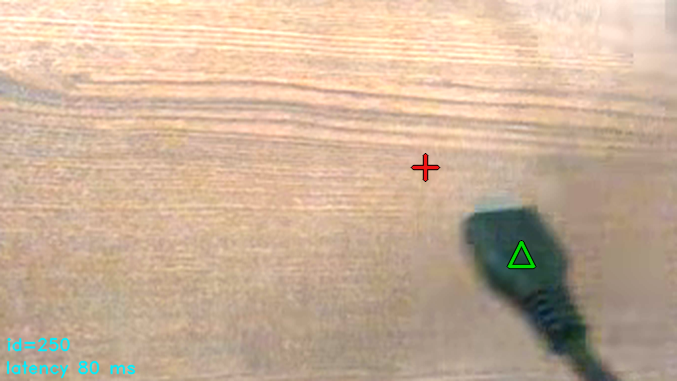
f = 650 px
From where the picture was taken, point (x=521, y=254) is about 405 mm away.
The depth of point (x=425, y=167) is 376 mm.
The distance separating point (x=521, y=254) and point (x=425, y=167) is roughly 85 mm.
